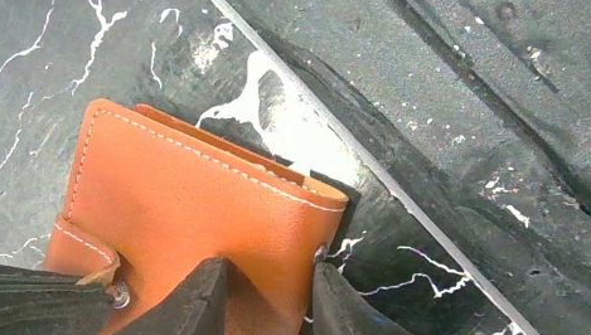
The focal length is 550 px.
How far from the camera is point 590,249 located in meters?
0.142

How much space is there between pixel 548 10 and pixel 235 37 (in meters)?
0.081

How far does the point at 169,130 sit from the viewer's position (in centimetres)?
14.5

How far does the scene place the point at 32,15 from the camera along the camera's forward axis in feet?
0.576

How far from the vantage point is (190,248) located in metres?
0.148

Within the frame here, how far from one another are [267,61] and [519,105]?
2.64 inches

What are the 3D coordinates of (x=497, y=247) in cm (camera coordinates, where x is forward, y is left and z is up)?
(14.8, -5.5, -2.2)

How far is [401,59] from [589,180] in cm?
5.7

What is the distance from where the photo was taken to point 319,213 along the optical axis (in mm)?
139

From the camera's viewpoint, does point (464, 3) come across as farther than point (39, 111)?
No

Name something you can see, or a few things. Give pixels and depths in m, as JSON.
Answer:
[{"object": "card holder", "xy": [194, 197], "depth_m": 0.145}]

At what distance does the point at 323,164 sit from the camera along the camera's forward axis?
0.495 ft

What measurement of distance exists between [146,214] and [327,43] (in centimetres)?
7.0

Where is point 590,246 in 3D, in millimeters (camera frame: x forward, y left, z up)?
(142, -76, -21)

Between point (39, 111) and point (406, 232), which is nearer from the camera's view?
point (406, 232)

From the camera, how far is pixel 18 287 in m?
0.125

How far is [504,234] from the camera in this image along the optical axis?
0.486 feet
